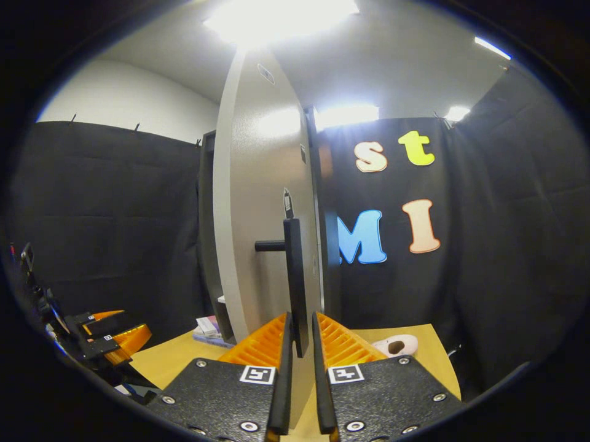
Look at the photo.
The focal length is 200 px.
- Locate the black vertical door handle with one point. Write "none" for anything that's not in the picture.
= <292, 271>
